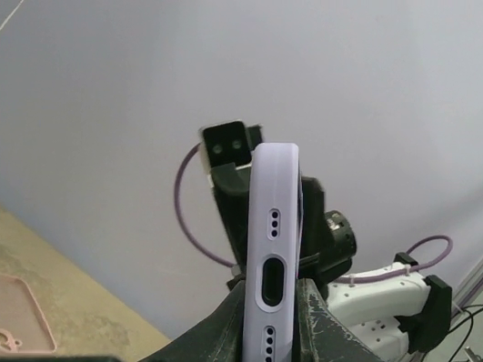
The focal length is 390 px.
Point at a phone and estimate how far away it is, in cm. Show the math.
Pixel: (274, 236)
Edges: (246, 283), (295, 285)
Size in pixels = √((295 - 246)² + (285 - 283)²) = 49 px
Real size ≈ 1.2 cm
Depth = focal length · real size / size in pixels = 390 · 1.2 / 49 = 9.6 cm
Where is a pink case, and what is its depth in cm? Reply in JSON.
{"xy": [17, 327], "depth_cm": 49.8}
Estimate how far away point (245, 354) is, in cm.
8.9
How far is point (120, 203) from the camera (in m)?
0.765
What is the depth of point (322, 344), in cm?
8.4
